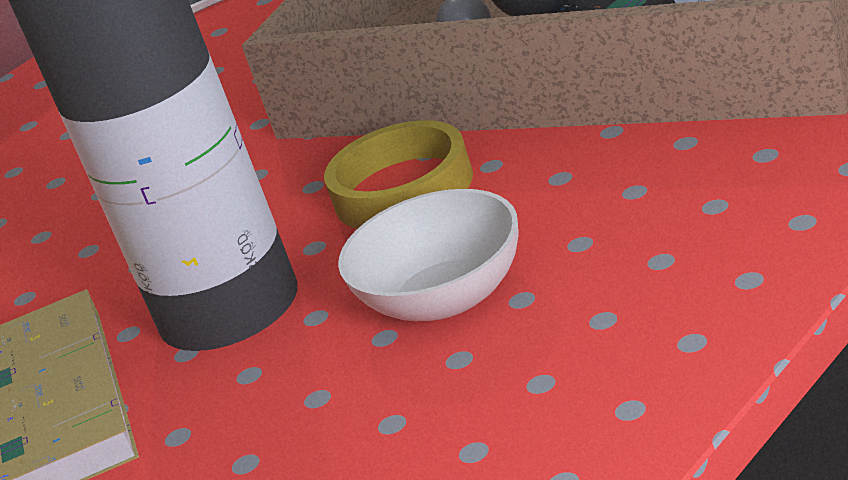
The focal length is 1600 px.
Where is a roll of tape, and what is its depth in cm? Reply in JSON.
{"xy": [389, 153], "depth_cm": 104.3}
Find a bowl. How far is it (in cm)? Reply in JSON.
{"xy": [431, 254], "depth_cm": 92.4}
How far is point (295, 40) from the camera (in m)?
1.07
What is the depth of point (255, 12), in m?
1.34
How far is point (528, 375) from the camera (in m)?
0.81
